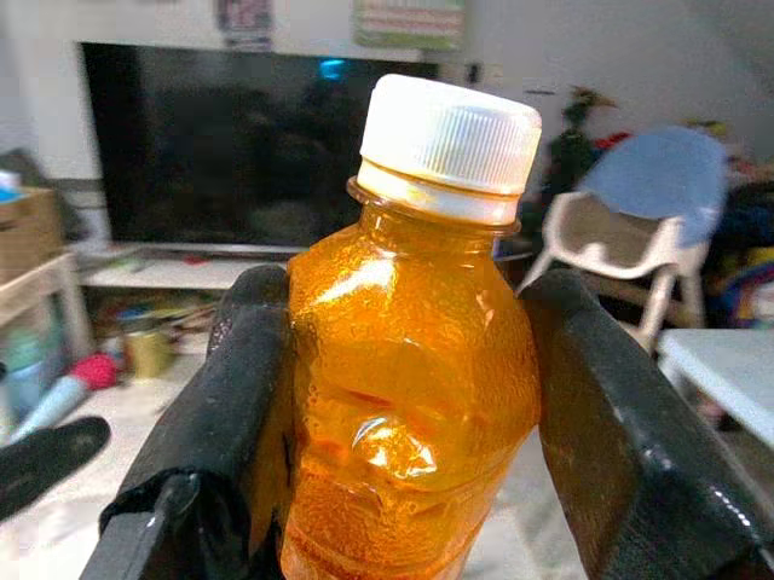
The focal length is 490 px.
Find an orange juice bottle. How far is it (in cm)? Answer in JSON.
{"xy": [415, 373], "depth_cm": 7.4}
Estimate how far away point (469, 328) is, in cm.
7.6
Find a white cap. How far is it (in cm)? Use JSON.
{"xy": [463, 139], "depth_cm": 6.8}
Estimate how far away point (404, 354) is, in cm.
7.4
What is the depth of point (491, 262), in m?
0.083
